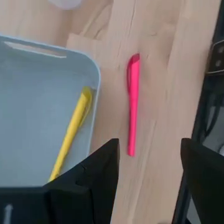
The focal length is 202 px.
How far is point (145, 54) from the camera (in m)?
0.284
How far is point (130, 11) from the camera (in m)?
0.278
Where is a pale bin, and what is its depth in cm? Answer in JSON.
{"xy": [20, 118], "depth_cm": 25.5}
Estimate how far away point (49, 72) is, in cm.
25.8
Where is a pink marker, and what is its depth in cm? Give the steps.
Position in the image: (132, 102)
Edges: (129, 155), (134, 54)
Span in the image = √((134 − 129)² + (155 − 54)²) = 101 px
Actual span ≈ 13.9 cm
Depth = focal length × actual span / span in the image = 202 × 13.9 / 101 = 27.8 cm
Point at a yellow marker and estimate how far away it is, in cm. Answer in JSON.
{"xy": [72, 132], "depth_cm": 25.9}
